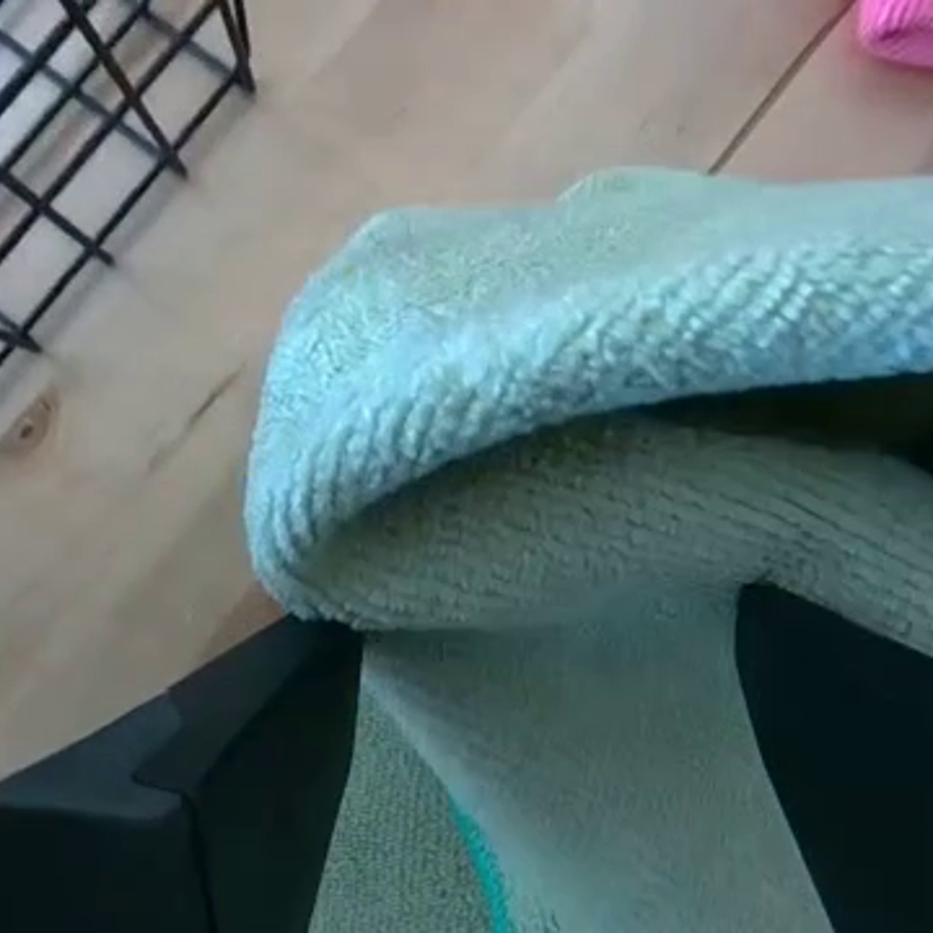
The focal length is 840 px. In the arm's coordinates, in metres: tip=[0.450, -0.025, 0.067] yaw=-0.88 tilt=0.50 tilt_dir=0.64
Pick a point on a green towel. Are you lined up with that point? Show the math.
Green towel: pixel (729, 444)
Spot straight below the gripper: (554, 621)
Offset right in the image ≈ 0.018 m
Offset up in the image ≈ 0.020 m
Image right, in the arm's axes = (cos(yaw), sin(yaw)) = (cos(-0.88), sin(-0.88)) = (0.637, -0.771)
Image up, in the arm's axes = (-sin(yaw), cos(yaw)) = (0.771, 0.637)
Move = offset right × image right + offset up × image up = 0.018 × (0.637, -0.771) + 0.020 × (0.771, 0.637) = (0.027, -0.001) m
New position = tip + move = (0.450, -0.025) + (0.027, -0.001) = (0.477, -0.026) m
Length of the move = √(0.027² + (-0.001)²) = 0.027 m
Lined up (within 0.02 m)? 0.027 ≥ 0.02, so no
